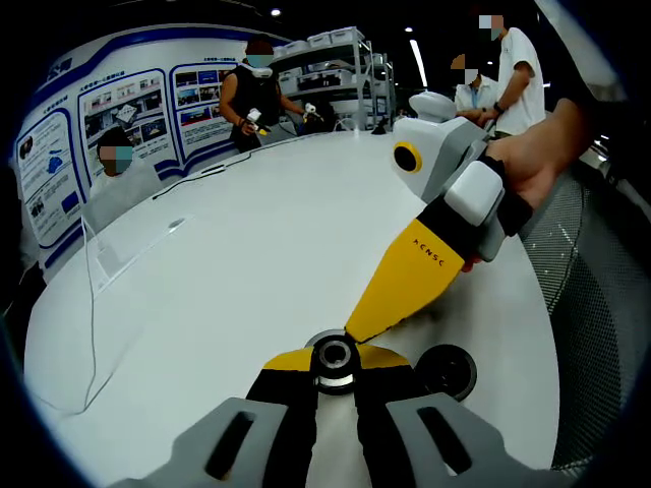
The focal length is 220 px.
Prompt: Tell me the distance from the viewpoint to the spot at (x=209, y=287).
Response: 20.6 centimetres

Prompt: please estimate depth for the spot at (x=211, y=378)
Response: 12.3 centimetres

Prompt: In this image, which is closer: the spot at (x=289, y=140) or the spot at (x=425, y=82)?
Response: The spot at (x=289, y=140)

